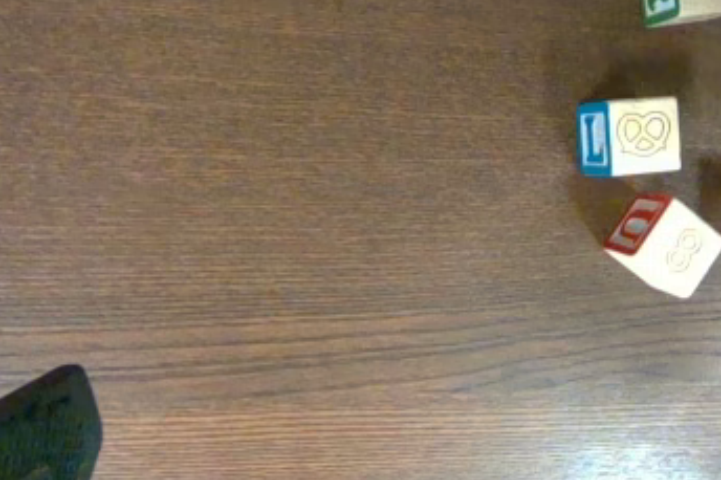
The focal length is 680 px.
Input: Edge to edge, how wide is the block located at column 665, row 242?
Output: A gripper closing on the block located at column 665, row 242 needs an opening of about 39 mm.
